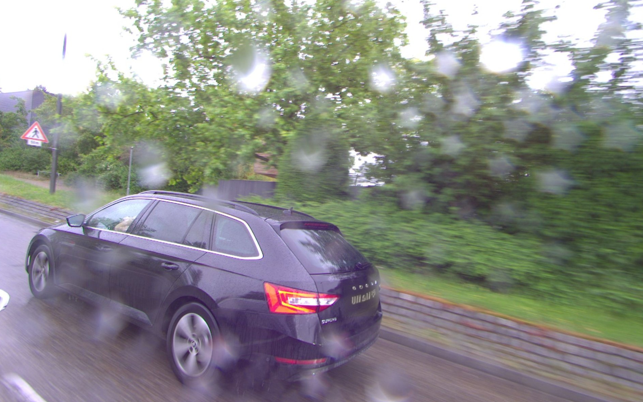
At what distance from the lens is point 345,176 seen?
30.5ft

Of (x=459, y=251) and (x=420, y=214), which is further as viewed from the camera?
(x=420, y=214)

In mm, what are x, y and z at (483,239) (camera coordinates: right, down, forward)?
(2904, 661, 5963)

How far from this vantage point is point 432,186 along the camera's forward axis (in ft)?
23.6

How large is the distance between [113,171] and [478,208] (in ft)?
104

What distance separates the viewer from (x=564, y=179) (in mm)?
5361

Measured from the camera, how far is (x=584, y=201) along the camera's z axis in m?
5.16

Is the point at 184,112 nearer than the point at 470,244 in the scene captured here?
No

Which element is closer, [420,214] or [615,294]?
[615,294]

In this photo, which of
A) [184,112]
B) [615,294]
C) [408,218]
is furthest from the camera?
[184,112]

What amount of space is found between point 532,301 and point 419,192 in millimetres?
3057

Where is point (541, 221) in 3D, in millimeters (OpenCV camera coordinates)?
(3681, 336, 5581)

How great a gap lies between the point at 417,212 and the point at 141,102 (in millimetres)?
12288

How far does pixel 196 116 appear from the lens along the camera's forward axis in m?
12.7

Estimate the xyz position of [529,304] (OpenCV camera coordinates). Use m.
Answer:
(3.09, 1.48, 4.91)

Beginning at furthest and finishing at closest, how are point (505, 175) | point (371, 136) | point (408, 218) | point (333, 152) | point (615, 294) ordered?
point (333, 152)
point (371, 136)
point (408, 218)
point (505, 175)
point (615, 294)

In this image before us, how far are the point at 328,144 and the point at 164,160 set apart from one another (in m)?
10.2

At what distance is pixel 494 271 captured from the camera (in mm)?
5590

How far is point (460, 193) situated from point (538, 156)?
143 cm

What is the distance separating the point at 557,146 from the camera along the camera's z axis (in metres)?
6.07

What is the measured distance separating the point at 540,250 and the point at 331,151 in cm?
530

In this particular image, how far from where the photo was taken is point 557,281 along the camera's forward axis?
533cm

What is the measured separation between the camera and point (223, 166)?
34.1 ft
